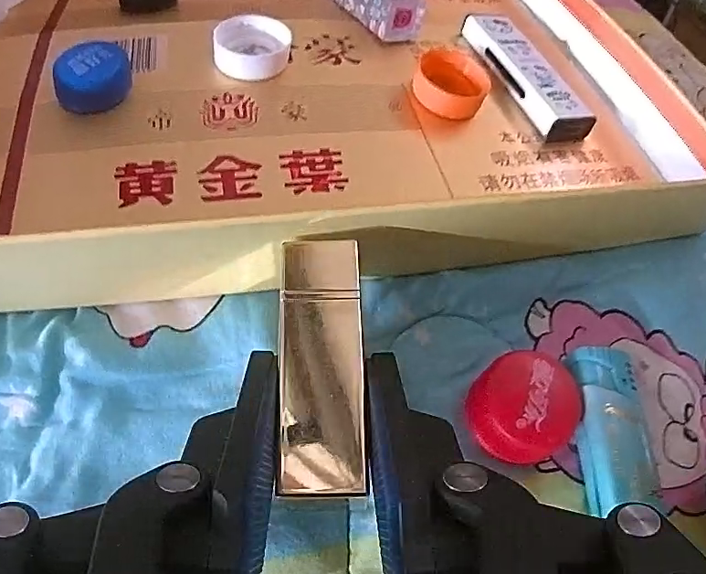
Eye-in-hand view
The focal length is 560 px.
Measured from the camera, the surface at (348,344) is 12 centimetres away.
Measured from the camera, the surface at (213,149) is 18 centimetres away.
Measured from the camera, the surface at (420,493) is 8 centimetres away.
